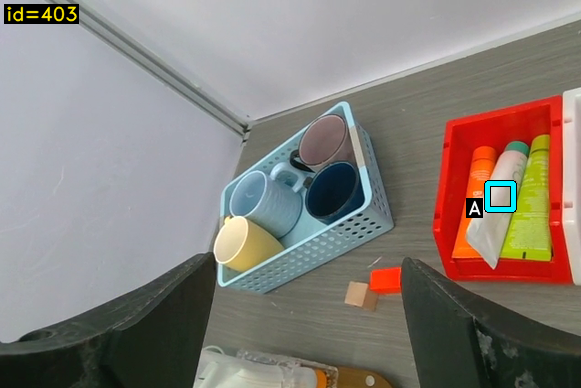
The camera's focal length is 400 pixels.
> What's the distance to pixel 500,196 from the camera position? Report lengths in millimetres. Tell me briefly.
The camera is separated from pixel 500,196 by 410 millimeters.
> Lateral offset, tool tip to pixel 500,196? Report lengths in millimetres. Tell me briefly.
For the fingers to line up with pixel 500,196, the hand should shift 198 millimeters right.
